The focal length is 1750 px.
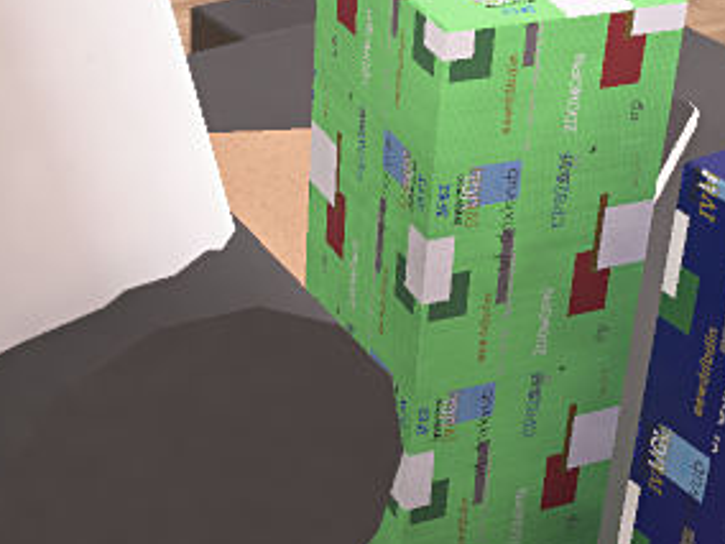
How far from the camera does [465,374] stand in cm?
45.6

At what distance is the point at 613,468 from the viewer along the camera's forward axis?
0.57 metres

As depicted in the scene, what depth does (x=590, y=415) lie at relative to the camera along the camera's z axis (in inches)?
19.07

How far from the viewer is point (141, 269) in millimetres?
331

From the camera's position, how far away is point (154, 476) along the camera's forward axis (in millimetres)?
336

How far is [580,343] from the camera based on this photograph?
1.538 feet

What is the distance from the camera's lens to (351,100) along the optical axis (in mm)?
456
